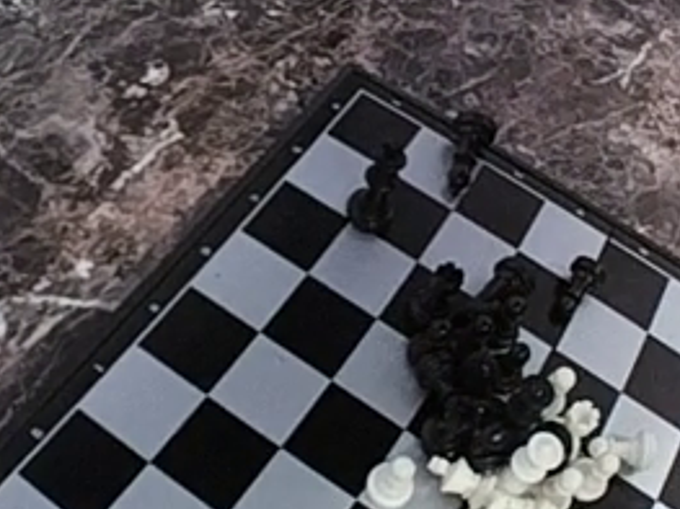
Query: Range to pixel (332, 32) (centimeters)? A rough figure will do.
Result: 44 cm
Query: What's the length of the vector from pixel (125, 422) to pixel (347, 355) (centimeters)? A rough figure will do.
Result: 8 cm
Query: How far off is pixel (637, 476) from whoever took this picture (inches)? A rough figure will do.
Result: 13 in
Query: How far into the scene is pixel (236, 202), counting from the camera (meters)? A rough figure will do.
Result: 0.35 m
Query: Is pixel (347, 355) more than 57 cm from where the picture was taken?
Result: no
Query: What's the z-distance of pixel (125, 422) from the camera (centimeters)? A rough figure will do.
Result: 29 cm
